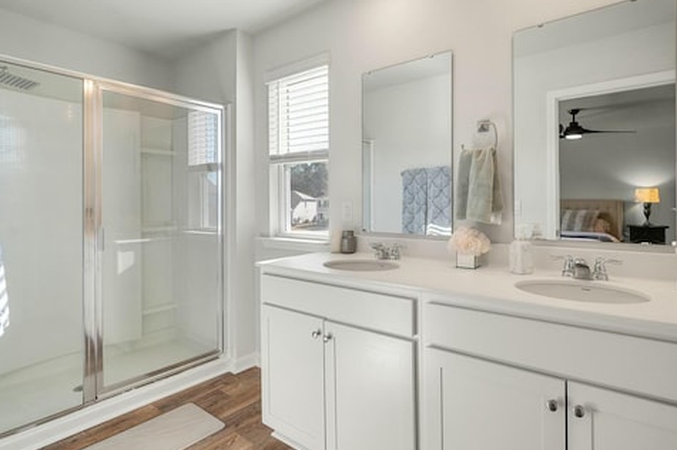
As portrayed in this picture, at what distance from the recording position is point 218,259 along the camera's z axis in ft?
9.64

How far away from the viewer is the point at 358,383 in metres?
1.55

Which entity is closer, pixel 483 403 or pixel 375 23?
pixel 483 403

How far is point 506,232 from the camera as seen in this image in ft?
5.49

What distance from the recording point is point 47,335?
2.76m

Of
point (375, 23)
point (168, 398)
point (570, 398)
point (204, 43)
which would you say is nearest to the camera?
point (570, 398)

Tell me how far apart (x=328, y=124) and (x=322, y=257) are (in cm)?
86

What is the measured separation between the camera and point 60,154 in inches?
104

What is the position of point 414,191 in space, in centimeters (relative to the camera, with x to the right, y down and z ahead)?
(42, -19, 198)

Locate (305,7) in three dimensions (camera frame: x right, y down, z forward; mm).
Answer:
(-203, -1437, 2426)

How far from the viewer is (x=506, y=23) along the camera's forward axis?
1.61m

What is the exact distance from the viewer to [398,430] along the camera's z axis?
4.70ft

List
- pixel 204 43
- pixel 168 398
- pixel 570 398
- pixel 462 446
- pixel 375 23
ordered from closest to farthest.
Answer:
pixel 570 398 < pixel 462 446 < pixel 375 23 < pixel 168 398 < pixel 204 43

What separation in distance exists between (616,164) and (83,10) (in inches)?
127

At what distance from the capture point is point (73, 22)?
9.04 ft

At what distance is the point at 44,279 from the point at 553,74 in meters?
3.28

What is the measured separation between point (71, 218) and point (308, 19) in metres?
1.99

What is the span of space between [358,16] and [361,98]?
50 cm

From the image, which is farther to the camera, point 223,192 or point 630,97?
point 223,192

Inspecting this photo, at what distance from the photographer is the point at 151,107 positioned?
8.83ft

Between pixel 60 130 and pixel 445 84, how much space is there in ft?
8.12

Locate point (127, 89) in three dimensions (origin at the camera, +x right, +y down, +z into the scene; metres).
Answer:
(-1.29, -0.85, 2.43)

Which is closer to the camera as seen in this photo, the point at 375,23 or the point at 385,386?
the point at 385,386
